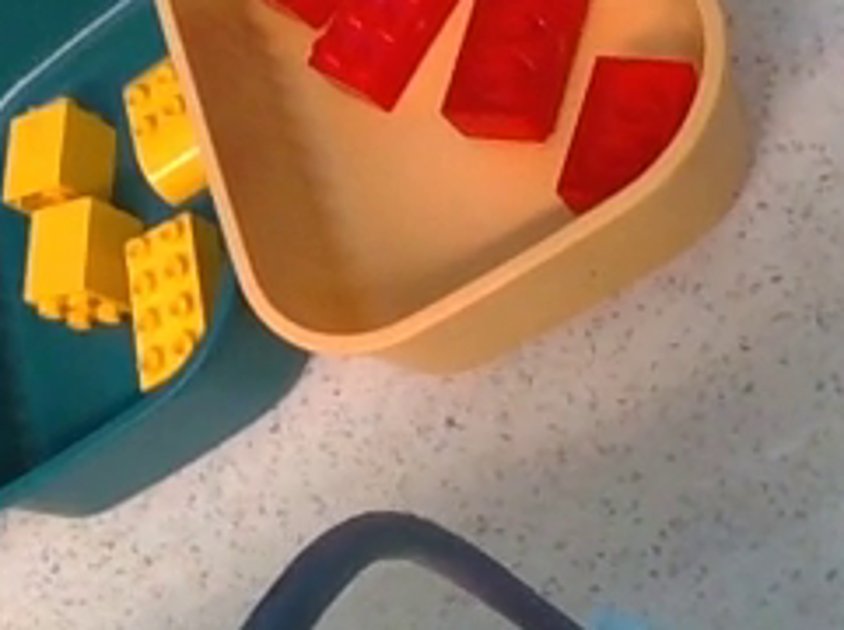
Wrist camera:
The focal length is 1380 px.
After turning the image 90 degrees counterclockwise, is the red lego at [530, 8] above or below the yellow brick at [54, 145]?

above

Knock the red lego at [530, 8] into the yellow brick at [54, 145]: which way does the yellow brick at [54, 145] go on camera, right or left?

left

